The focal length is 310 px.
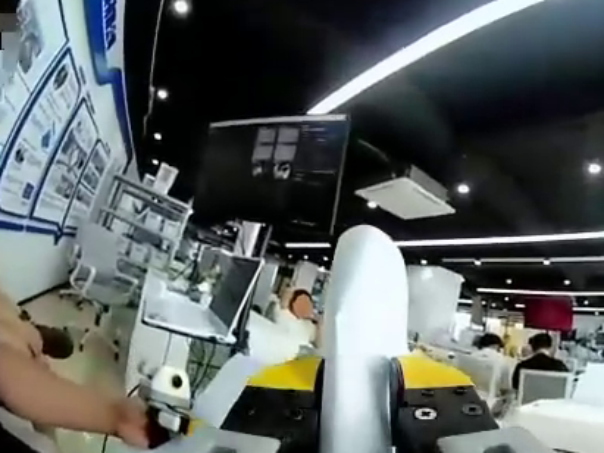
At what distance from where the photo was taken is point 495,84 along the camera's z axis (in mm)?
1886

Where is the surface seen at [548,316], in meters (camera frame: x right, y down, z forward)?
(2.349, 0.928, 2.217)

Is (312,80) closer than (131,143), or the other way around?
(312,80)

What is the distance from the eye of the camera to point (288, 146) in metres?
0.93

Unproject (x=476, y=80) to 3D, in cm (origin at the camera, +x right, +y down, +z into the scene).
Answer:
(132.6, -116.2, 194.7)

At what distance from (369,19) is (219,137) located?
5.201 feet

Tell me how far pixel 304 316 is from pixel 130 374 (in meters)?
1.93

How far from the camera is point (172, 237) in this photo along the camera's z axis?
4612mm

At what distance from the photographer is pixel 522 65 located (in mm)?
1603

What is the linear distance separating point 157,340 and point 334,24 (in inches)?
100.58

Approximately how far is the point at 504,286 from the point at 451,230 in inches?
84.31

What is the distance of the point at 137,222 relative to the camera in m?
4.35

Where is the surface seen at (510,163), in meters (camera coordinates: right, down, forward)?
(2.105, -0.644, 2.598)

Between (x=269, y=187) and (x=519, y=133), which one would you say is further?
(x=519, y=133)

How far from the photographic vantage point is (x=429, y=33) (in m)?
1.37

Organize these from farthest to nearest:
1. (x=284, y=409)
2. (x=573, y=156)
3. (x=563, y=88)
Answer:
(x=573, y=156) > (x=563, y=88) > (x=284, y=409)

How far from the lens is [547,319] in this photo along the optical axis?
221.7 centimetres

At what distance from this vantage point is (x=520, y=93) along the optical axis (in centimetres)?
182.3

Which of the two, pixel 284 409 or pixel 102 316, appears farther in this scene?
pixel 102 316

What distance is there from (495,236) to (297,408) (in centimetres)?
481.2

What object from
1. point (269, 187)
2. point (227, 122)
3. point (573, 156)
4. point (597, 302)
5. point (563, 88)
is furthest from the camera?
point (597, 302)

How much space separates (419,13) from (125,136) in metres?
4.25

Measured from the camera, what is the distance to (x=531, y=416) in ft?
1.68
